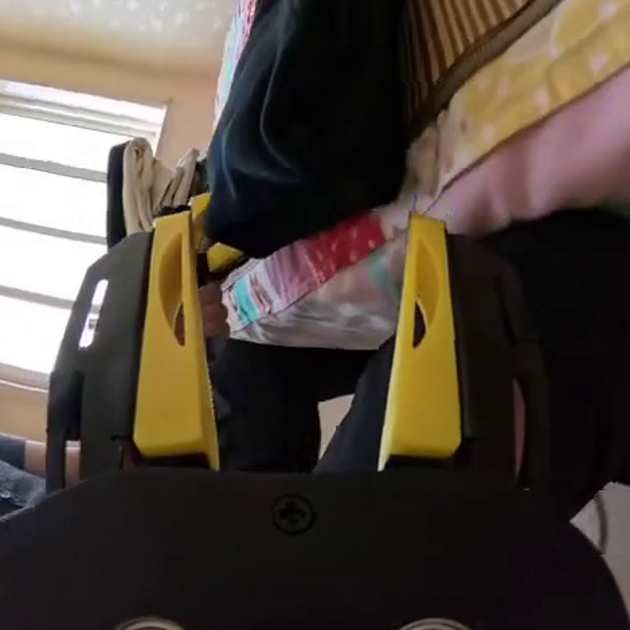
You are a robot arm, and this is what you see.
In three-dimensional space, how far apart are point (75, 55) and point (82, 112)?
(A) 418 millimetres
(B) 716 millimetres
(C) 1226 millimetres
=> (A) 418 millimetres
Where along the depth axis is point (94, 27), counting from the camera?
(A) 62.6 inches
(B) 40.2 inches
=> (A) 62.6 inches
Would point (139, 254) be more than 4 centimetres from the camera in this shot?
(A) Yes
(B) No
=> (A) Yes
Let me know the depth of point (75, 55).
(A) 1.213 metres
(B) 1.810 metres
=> (B) 1.810 metres
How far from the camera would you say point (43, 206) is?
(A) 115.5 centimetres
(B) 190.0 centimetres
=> (B) 190.0 centimetres
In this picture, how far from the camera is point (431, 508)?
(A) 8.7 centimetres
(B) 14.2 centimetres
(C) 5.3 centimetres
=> (C) 5.3 centimetres
